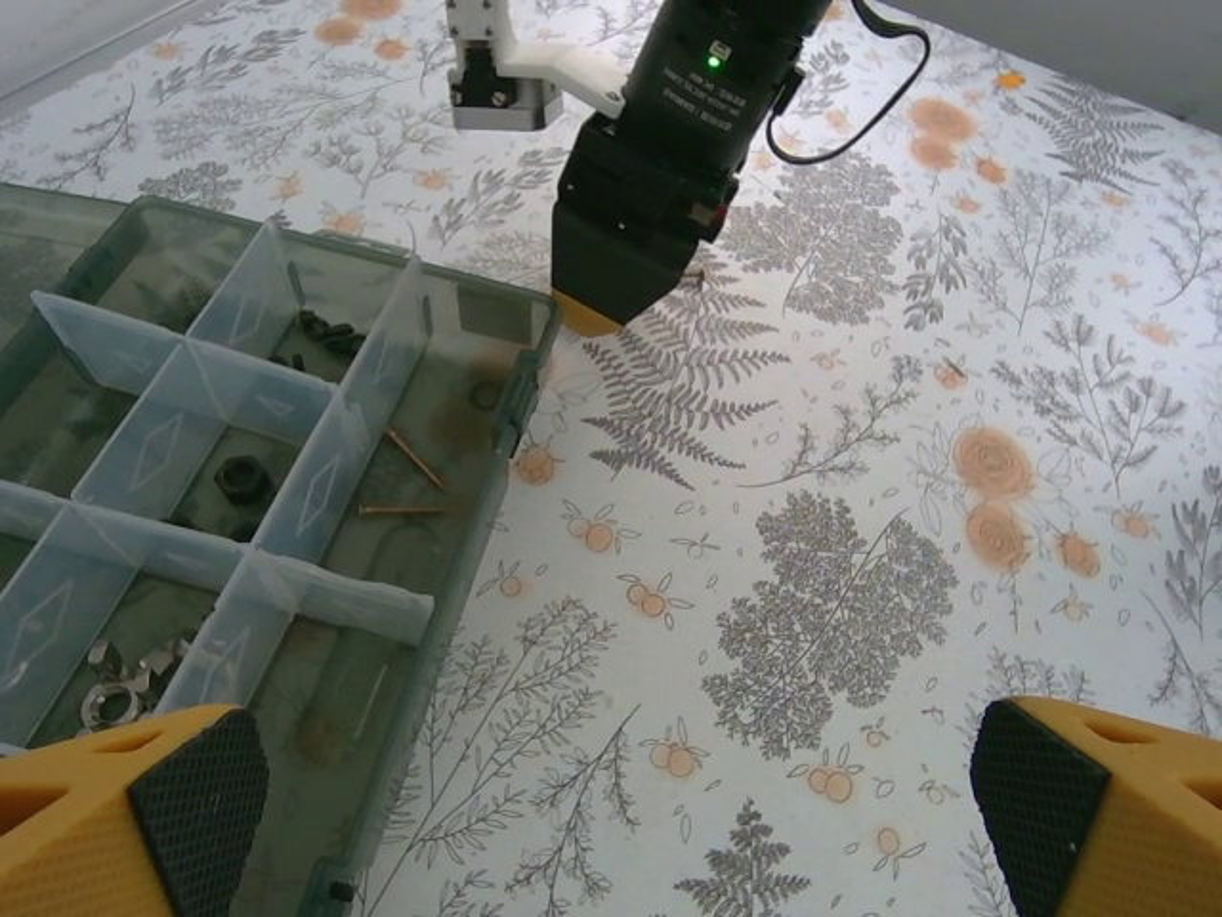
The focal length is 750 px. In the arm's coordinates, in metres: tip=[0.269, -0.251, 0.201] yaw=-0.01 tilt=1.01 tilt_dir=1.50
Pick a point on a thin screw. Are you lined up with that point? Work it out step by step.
Thin screw: at (392, 434)
Spot straight below the gripper: (571, 865)
Gap right in the image ≈ -0.083 m
Gap up in the image ≈ 0.169 m
Image right, in the arm's axes = (cos(yaw), sin(yaw)) = (cos(-0.01), sin(-0.01)) = (1.000, -0.010)
Image up, in the arm's axes = (-sin(yaw), cos(yaw)) = (0.010, 1.000)
Move = gap right × image right + gap up × image up = -0.083 × (1.000, -0.010) + 0.169 × (0.010, 1.000) = (-0.081, 0.170) m
New position = tip + move = (0.269, -0.251) + (-0.081, 0.170) = (0.188, -0.081) m
Distance to move = √((-0.081)² + 0.170²) = 0.188 m
Lined up (within 0.02 m)? 0.188 ≥ 0.02, so no
